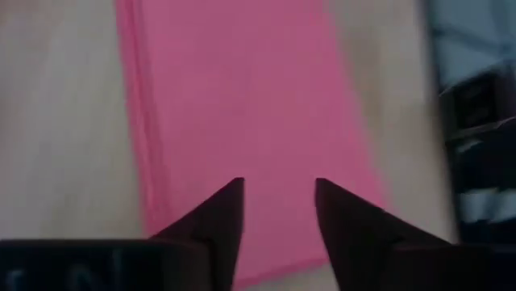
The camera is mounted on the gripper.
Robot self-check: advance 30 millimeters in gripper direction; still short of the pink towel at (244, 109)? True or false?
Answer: True
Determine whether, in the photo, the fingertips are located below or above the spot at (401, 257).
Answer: Above
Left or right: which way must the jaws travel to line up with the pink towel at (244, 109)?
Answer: left
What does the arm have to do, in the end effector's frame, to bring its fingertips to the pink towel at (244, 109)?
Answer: Left by 20 millimeters, up by 24 millimeters, forward by 58 millimeters
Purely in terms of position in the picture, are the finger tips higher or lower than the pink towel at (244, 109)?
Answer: Lower
